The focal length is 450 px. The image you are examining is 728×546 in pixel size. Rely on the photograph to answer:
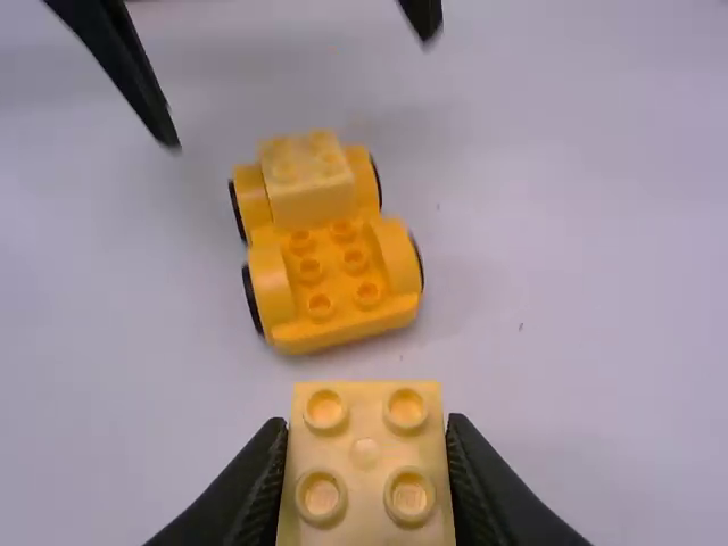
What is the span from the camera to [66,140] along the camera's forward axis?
24.6 centimetres

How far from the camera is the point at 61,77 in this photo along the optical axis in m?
0.291

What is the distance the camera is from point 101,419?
14.6cm

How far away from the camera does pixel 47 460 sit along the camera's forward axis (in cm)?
13.8

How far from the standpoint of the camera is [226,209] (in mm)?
208

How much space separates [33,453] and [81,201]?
0.123 m

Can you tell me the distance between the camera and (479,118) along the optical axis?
0.836ft

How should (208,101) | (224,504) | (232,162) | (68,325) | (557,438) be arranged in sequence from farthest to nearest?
(208,101) → (232,162) → (68,325) → (557,438) → (224,504)

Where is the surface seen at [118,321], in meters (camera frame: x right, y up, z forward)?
(-0.095, -0.017, 0.170)

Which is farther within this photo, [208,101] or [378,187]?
[208,101]

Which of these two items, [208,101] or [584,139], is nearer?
[584,139]

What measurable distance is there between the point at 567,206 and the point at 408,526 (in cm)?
17.4

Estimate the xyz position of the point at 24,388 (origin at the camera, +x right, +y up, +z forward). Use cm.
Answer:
(-11.8, -3.8, 15.3)

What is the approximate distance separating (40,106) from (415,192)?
23.7cm

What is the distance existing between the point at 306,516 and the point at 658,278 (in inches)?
6.71

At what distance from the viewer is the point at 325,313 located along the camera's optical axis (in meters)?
0.143

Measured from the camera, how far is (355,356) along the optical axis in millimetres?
159
